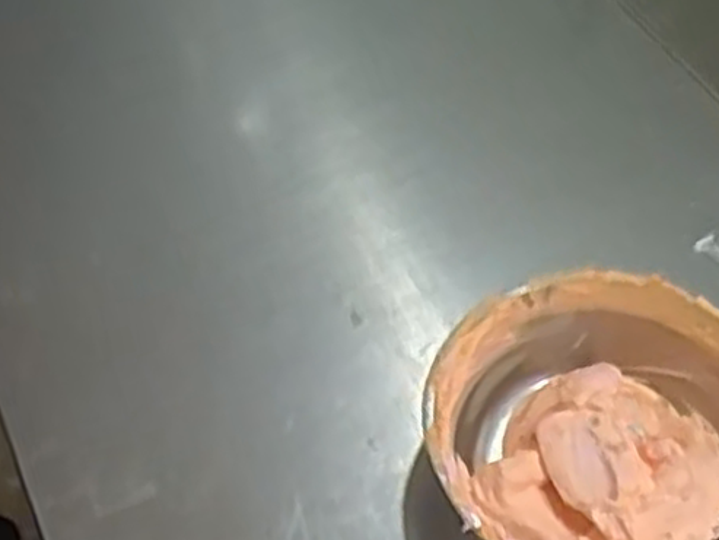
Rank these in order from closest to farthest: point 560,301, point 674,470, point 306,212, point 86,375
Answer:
1. point 674,470
2. point 560,301
3. point 86,375
4. point 306,212

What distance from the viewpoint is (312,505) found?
667 millimetres

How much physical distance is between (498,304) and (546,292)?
0.04 m

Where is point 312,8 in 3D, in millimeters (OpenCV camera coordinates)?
(-60, -340, 1350)

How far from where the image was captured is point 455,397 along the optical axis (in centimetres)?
63.9

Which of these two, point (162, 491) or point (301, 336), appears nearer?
point (162, 491)

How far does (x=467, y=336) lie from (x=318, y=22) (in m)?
0.82

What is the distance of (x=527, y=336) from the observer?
0.69 meters

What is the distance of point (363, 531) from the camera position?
2.135 ft

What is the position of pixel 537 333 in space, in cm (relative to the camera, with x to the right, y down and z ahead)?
(12.6, 4.6, 69.5)

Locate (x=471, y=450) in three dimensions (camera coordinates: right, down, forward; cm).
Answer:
(7.9, 12.6, 68.0)

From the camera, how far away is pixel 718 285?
793mm

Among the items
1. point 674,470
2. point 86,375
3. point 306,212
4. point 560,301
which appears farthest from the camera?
point 306,212

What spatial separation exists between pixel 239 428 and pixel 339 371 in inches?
3.35

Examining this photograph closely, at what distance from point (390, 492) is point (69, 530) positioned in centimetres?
21.9

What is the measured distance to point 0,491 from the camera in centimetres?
147.9

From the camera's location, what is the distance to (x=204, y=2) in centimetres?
140.3

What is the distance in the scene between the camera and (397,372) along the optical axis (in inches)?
28.54

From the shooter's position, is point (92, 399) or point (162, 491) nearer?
point (162, 491)

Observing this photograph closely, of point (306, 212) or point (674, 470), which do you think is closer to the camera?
point (674, 470)

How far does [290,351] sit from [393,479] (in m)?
0.15

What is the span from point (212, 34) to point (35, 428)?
854 millimetres

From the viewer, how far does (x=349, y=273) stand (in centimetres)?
80.4
